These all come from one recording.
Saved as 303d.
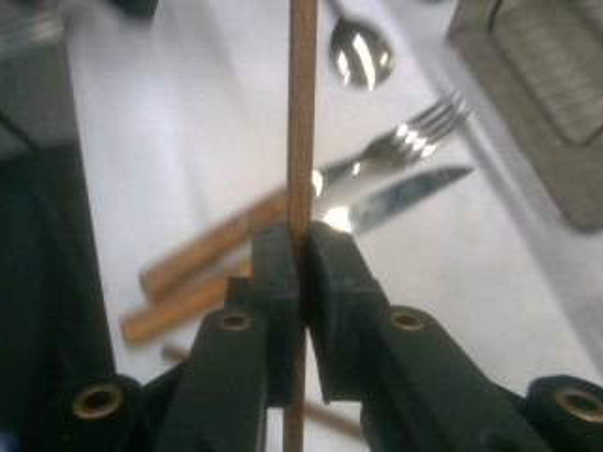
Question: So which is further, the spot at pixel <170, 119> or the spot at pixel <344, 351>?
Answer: That would be the spot at pixel <170, 119>.

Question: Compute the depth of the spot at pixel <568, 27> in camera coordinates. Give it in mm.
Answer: It's about 183 mm away.

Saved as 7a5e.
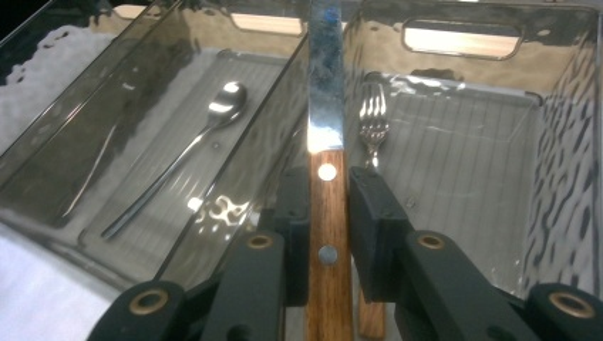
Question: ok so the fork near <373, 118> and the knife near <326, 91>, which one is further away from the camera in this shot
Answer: The fork sits farther back.

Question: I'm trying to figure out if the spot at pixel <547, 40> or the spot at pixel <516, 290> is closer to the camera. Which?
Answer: The spot at pixel <516, 290>, I think.

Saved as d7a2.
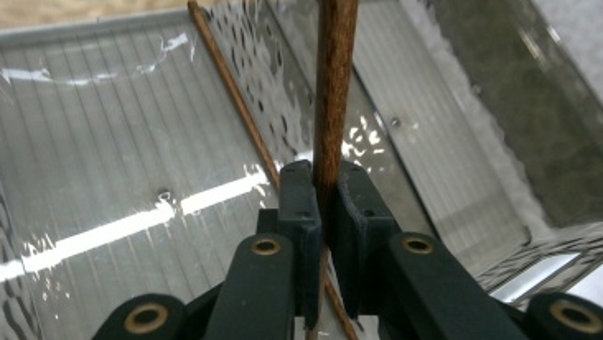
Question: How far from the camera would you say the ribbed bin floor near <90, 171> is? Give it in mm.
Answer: The depth is 199 mm.

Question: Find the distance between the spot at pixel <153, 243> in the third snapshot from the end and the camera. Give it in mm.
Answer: 220 mm from the camera.

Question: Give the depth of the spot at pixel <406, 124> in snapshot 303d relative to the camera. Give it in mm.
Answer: Close to 248 mm.

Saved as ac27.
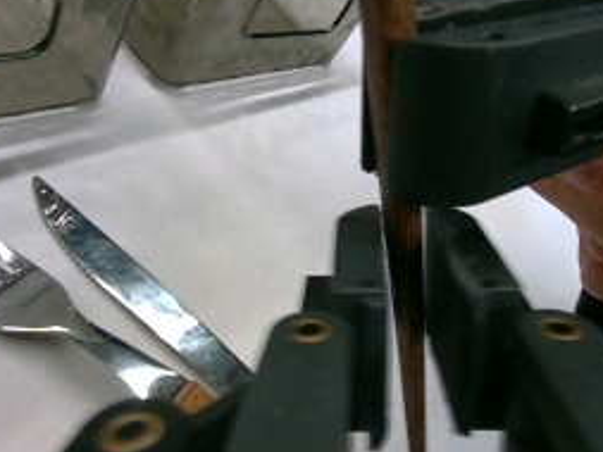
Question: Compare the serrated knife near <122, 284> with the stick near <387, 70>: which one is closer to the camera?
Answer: The closer one is the stick.

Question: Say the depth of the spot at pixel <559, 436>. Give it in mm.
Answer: 61 mm.

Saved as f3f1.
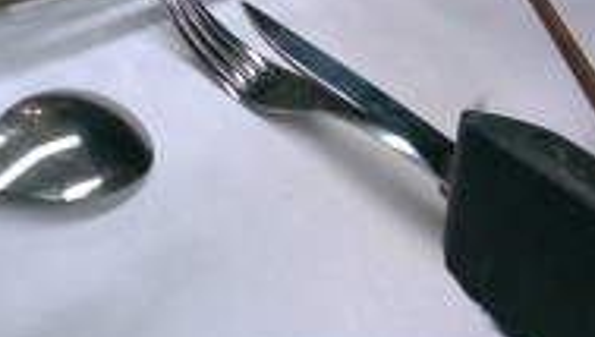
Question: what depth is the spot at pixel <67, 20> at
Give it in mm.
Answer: The spot at pixel <67, 20> sits about 209 mm away.

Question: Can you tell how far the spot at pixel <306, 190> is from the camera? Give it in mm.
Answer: The depth is 209 mm.

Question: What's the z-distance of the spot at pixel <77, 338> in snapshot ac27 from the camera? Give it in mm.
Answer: The spot at pixel <77, 338> in snapshot ac27 sits about 167 mm away.

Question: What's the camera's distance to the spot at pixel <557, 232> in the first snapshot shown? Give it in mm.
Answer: I'd estimate 224 mm.

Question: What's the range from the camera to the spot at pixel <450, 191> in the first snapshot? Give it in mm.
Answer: The spot at pixel <450, 191> in the first snapshot sits about 233 mm away.

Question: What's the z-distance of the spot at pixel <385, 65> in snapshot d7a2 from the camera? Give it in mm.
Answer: It's about 305 mm away.

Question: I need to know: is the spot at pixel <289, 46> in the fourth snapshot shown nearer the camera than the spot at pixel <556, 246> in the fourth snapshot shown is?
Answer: Yes

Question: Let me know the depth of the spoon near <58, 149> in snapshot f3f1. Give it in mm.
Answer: About 175 mm.

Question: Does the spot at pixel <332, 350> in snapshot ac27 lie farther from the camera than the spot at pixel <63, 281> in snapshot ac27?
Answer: No

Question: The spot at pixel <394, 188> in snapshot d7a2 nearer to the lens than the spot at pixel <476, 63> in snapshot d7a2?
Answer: Yes

